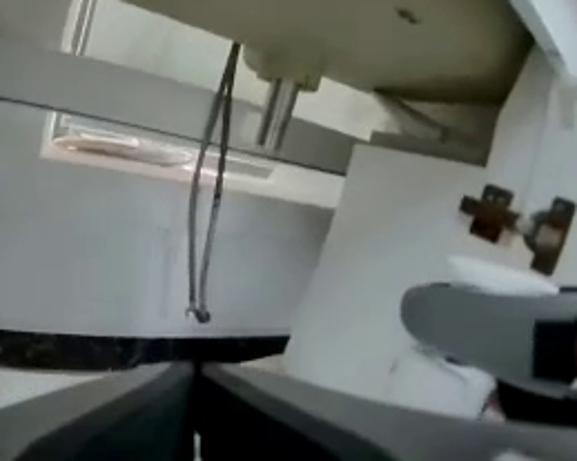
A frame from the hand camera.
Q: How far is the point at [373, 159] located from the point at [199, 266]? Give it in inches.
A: 14.2
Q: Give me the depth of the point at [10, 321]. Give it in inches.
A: 18.0
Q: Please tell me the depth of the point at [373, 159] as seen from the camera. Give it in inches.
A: 17.0
